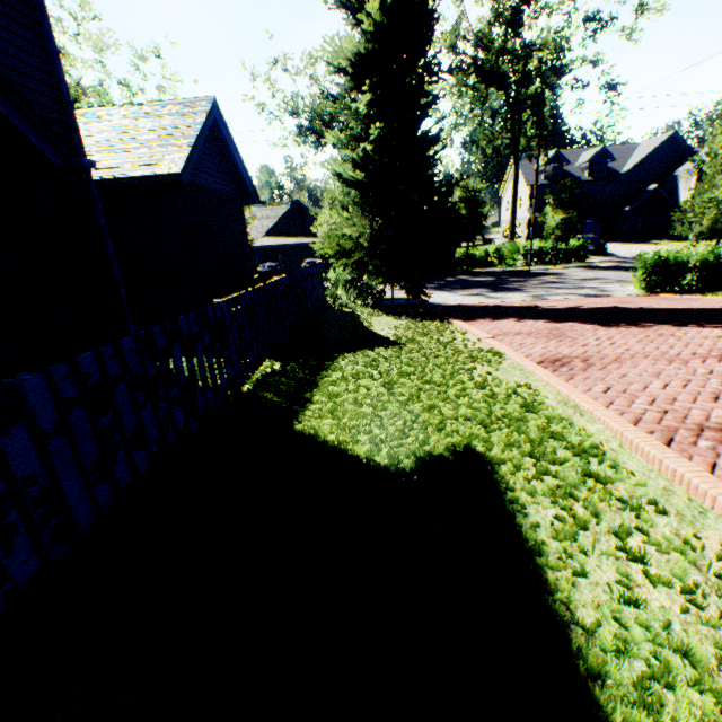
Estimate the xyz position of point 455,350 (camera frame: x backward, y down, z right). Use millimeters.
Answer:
(-7336, -218, 1914)

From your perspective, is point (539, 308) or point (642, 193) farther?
point (642, 193)

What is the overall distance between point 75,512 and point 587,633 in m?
3.01

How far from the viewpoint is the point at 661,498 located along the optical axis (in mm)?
2834

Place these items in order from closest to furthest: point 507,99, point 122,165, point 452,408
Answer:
point 452,408
point 122,165
point 507,99

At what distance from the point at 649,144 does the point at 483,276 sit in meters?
35.0

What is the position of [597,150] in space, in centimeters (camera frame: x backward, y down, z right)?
(-4119, -2400, 2696)

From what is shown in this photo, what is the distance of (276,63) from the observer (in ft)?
79.9

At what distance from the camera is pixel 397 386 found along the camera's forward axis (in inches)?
198

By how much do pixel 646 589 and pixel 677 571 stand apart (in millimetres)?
240

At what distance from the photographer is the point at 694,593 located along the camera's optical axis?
79.4 inches

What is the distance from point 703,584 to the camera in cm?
208

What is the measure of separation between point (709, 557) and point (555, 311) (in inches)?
424

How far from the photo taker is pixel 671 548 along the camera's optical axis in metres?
2.31

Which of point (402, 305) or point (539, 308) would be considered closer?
point (539, 308)

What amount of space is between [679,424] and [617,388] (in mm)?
1050

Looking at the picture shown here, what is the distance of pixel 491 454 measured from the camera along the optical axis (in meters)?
3.21

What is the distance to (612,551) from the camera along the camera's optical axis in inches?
88.4

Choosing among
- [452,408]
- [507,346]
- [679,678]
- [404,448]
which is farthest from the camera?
[507,346]

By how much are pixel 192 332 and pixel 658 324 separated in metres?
9.83

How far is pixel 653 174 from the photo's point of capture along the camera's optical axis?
138ft

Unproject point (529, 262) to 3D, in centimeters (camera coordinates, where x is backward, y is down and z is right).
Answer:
(-2881, -788, 1346)

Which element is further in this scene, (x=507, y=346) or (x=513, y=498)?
(x=507, y=346)
